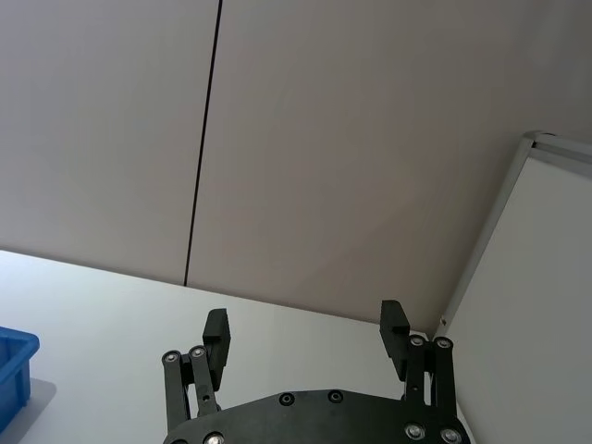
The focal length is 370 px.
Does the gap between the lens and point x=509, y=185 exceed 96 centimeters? No
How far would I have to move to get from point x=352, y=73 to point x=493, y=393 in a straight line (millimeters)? Approximately 438 millimeters
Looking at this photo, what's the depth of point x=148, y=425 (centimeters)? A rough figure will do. Approximately 38 centimeters
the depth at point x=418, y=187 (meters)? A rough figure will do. Approximately 0.53 meters
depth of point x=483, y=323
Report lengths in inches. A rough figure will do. Approximately 19 inches
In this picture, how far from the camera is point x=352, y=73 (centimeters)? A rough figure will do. Approximately 48 centimeters
